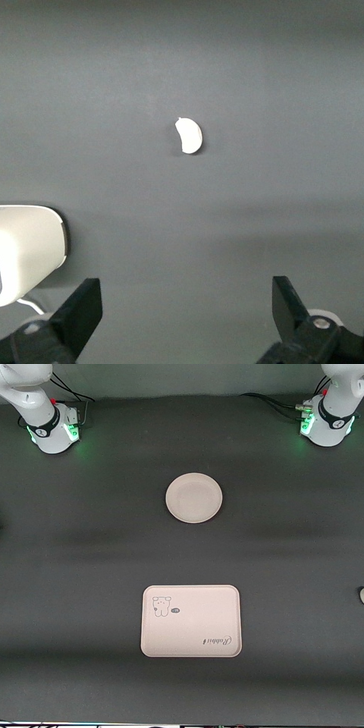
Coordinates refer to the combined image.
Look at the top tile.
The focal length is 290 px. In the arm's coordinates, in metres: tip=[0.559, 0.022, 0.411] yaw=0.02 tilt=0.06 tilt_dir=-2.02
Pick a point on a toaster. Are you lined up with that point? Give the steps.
Toaster: at (7, 250)
Going straight down, the gripper lands at: (206, 187)
Gap right in the picture ≈ -0.295 m
Gap up in the picture ≈ -0.068 m
Picture right, in the arm's axes = (cos(yaw), sin(yaw)) = (cos(0.02), sin(0.02)) = (1.000, 0.020)
Picture up, in the arm's axes = (-sin(yaw), cos(yaw)) = (-0.020, 1.000)
Move = gap right · picture right + gap up · picture up = -0.295 · (1.000, 0.020) + (-0.068) · (-0.020, 1.000) = (-0.294, -0.074) m
New position = tip + move = (0.559, 0.022) + (-0.294, -0.074) = (0.265, -0.052) m
Distance to move = √((-0.294)² + (-0.074)²) = 0.303 m
Lined up (within 0.02 m)? 0.303 ≥ 0.02, so no
